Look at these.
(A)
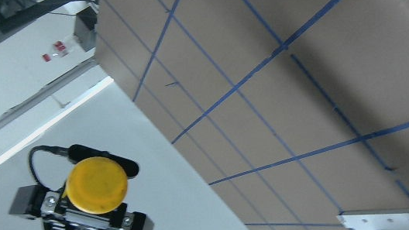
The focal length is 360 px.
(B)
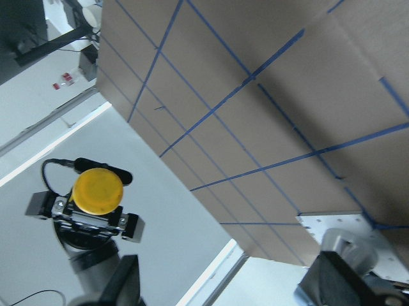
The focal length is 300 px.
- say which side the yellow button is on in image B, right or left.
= left
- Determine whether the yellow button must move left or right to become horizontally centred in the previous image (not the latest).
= right
